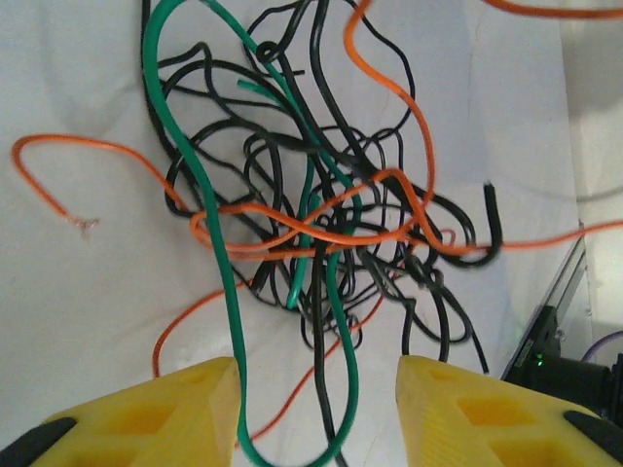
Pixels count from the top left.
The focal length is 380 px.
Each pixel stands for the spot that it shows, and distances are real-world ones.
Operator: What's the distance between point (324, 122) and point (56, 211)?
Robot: about 11.6 centimeters
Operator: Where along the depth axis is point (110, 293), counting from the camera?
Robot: about 11.4 centimeters
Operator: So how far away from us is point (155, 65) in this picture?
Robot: about 11.8 centimeters
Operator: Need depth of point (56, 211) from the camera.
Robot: about 10.4 centimeters
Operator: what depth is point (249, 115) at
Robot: about 14.9 centimeters
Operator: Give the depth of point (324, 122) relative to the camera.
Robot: about 17.9 centimeters
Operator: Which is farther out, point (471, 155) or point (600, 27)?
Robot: point (600, 27)
